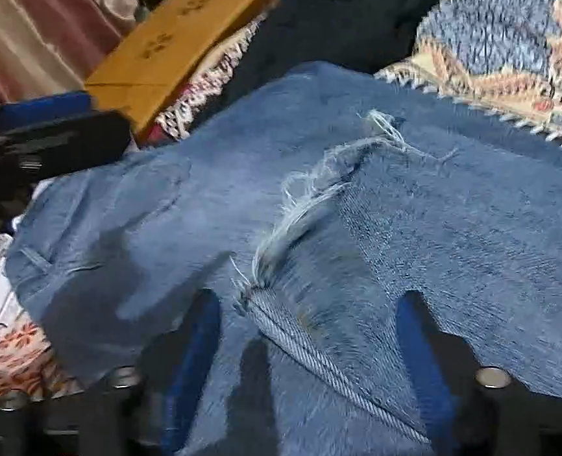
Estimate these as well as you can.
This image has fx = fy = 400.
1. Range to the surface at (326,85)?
0.240 m
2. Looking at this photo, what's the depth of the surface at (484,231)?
0.145 m
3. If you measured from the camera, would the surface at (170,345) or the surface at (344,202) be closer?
The surface at (170,345)
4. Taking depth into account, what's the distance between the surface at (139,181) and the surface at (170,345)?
0.269 m
